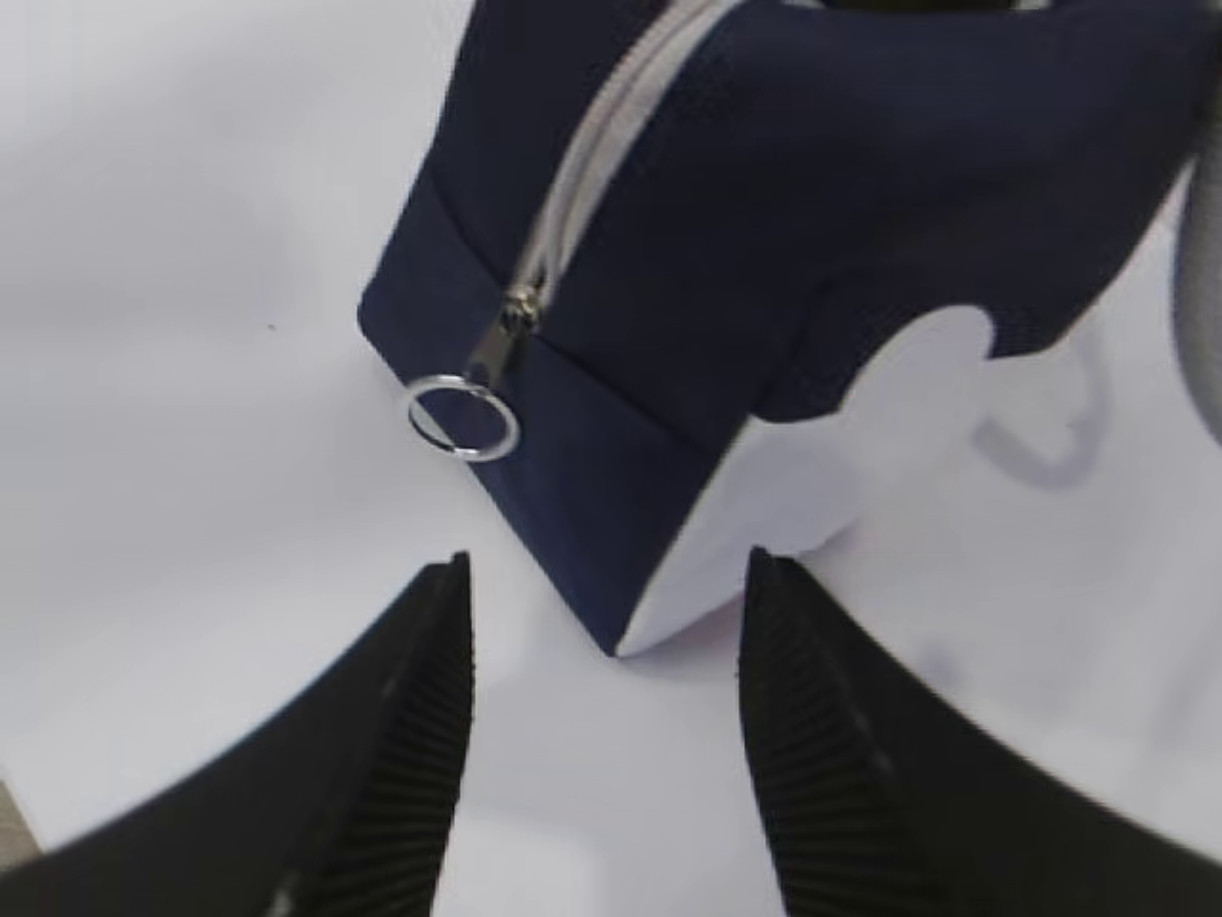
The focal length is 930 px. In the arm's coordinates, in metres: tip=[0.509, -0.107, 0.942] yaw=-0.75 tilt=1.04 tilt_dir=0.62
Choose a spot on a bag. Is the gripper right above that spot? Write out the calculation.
Bag: pixel (804, 209)
Spot straight below the gripper: (402, 833)
Error right in the picture ≈ 0.028 m
Error up in the picture ≈ 0.066 m
Picture right, in the arm's axes = (cos(yaw), sin(yaw)) = (cos(-0.75), sin(-0.75)) = (0.732, -0.682)
Picture up, in the arm's axes = (-sin(yaw), cos(yaw)) = (0.682, 0.732)
Move = error right × picture right + error up × picture up = 0.028 × (0.732, -0.682) + 0.066 × (0.682, 0.732) = (0.066, 0.029) m
New position = tip + move = (0.509, -0.107) + (0.066, 0.029) = (0.575, -0.078) m
Length of the move = √(0.066² + 0.029²) = 0.072 m
Lined up (within 0.02 m)? 0.072 ≥ 0.02, so no
